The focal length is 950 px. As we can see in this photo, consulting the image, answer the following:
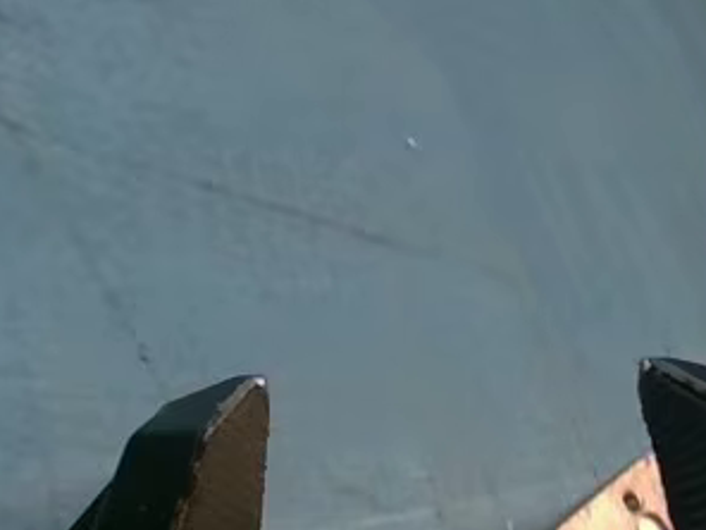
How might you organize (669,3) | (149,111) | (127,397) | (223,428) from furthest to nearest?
(669,3)
(149,111)
(127,397)
(223,428)

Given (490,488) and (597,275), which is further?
(597,275)

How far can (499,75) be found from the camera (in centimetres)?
27.0

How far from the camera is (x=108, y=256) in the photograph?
15.8 centimetres

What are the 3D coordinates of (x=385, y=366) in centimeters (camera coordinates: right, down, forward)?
(0.6, 2.0, 18.3)

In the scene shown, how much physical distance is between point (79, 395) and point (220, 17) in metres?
0.097

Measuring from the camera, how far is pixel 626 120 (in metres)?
0.309

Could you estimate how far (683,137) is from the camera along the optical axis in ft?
1.090

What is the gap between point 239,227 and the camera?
179mm

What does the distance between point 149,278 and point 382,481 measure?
0.179ft

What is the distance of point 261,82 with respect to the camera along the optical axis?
0.202m

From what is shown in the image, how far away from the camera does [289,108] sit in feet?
0.667

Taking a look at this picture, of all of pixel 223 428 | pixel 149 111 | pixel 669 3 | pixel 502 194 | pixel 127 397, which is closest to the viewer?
pixel 223 428

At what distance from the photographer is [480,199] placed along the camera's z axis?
231 millimetres

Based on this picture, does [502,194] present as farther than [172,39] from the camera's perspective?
Yes

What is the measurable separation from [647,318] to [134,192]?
0.146 metres

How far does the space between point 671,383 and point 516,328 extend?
0.371 ft

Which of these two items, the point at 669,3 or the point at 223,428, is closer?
the point at 223,428

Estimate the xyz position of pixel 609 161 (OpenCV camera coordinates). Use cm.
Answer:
(7.8, -3.1, 28.4)

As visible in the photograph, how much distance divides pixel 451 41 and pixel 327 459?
0.140 meters

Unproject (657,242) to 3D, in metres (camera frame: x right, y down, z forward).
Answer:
(0.090, -0.007, 0.276)

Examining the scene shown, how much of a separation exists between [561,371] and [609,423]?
17 millimetres

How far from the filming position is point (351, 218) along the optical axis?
0.199m
